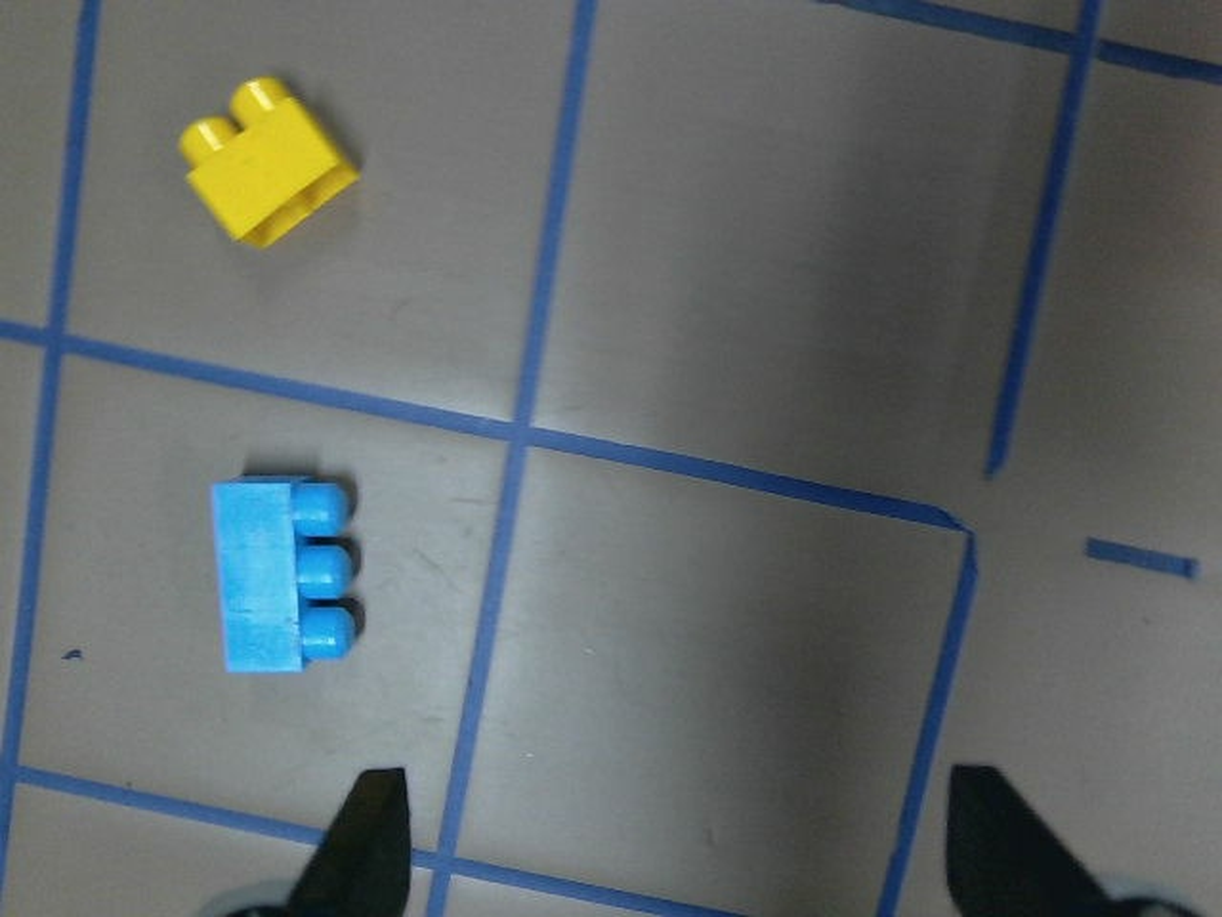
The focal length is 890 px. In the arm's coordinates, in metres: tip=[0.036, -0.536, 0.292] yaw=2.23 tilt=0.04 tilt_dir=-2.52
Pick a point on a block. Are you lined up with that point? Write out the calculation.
Block: at (281, 564)
Where the gripper would land: (644, 531)
Offset right in the image: about -0.178 m
Offset up in the image: about -0.009 m
Image right, in the arm's axes = (cos(yaw), sin(yaw)) = (cos(2.23), sin(2.23)) = (-0.612, 0.790)
Image up, in the arm's axes = (-sin(yaw), cos(yaw)) = (-0.790, -0.612)
Move = offset right * image right + offset up * image up = -0.178 * (-0.612, 0.790) + (-0.009) * (-0.790, -0.612) = (0.116, -0.135) m
New position = tip + move = (0.036, -0.536) + (0.116, -0.135) = (0.152, -0.671) m
Length of the move = sqrt(0.116^2 + (-0.135)^2) = 0.178 m
Lined up (within 0.02 m)? 0.178 >= 0.02, so no
